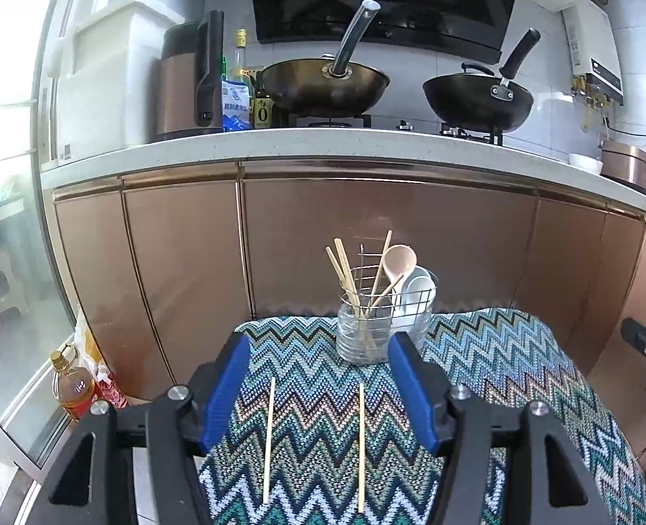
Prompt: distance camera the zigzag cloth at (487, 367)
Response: 38.0 cm.

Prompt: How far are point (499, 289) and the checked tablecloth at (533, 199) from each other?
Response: Not visible.

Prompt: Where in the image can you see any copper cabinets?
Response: (184, 251)

